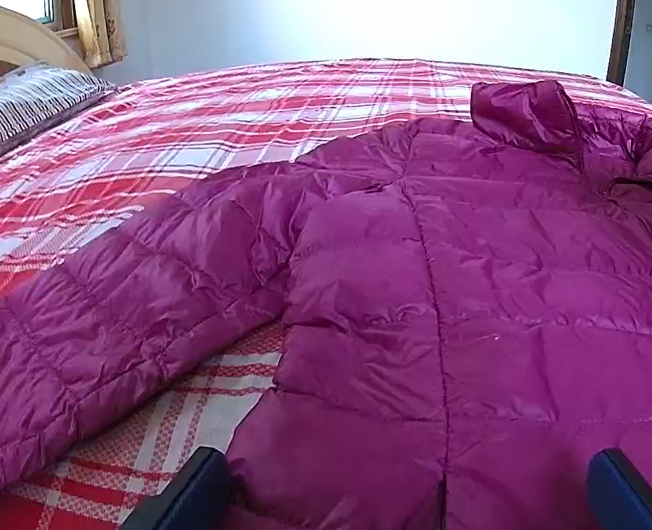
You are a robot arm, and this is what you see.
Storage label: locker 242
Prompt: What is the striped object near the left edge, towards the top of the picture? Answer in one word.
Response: Pillow

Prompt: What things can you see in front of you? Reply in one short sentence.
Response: I can see a purple quilted jacket, a bed with a plaid cover, a striped pillow, a curtain and part of a window.

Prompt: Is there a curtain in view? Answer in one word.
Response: Yes

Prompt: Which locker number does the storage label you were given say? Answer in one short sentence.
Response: The label says locker 242.

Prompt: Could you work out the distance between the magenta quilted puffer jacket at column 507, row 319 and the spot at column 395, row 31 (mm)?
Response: 2157 millimeters

